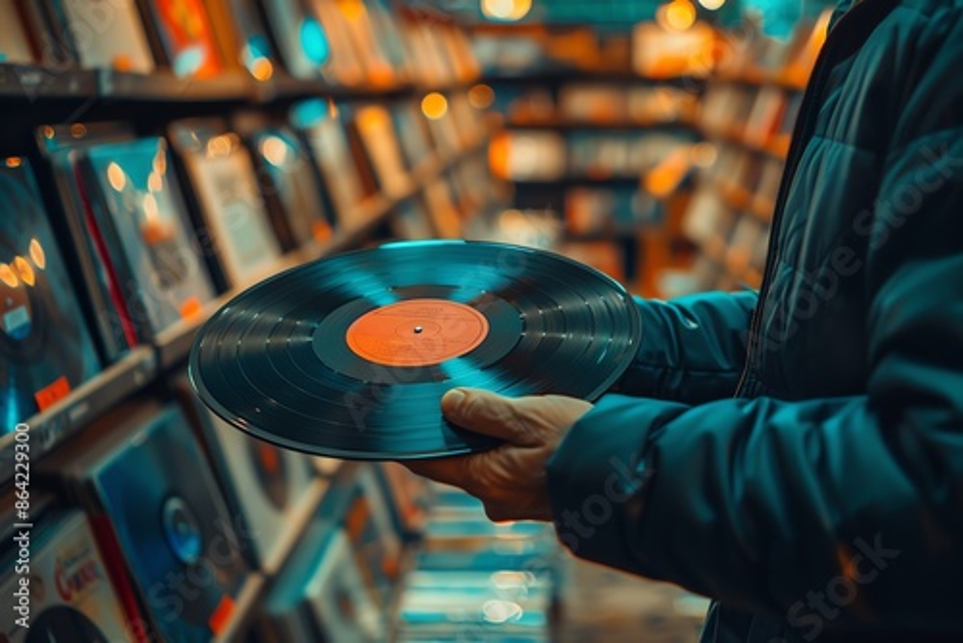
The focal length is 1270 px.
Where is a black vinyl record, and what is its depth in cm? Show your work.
Pixel: (409, 345)
Edge pixels: (193, 376), (636, 310)
Size in the image = sqrt((636 - 193)^2 + (376 - 310)^2) = 448 px
Physical size: about 30.0 cm
Distance from the camera = focal length * physical size / size in the image = 1270 * 30.0 / 448 = 85.0 cm
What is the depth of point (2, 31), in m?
0.971
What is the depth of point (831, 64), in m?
0.809
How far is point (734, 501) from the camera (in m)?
0.713
